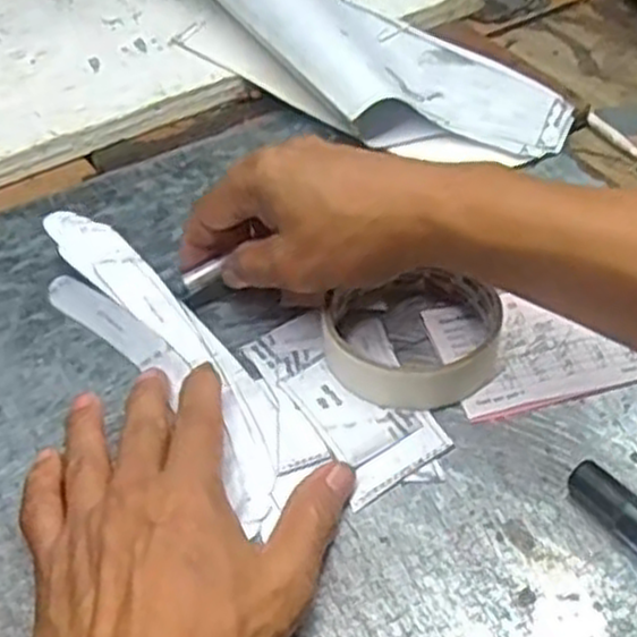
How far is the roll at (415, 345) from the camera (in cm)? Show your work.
Endpoints: (321, 327), (502, 327)
Real span ~ 8.6 cm
Apparent span = 502 - 321 = 181 px
Focal length ~ 870 px
Distance = focal length * real span / apparent span = 870 * 8.6 / 181 = 41.3 cm
